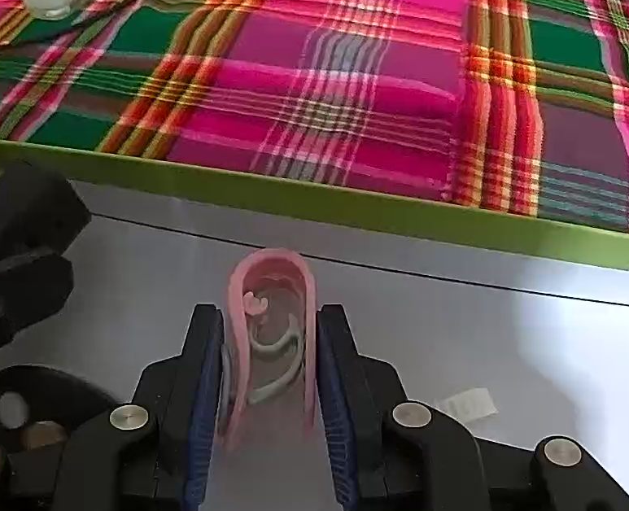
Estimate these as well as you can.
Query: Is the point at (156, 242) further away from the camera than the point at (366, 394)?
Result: Yes.
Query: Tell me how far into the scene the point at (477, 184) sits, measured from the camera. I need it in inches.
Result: Approx. 6.3 inches.
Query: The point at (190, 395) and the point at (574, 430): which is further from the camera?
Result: The point at (574, 430).
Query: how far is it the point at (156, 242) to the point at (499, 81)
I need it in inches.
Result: Approx. 5.7 inches.
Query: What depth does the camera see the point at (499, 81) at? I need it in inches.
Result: Approx. 7.3 inches.
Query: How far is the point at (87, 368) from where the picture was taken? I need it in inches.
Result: Approx. 5.3 inches.
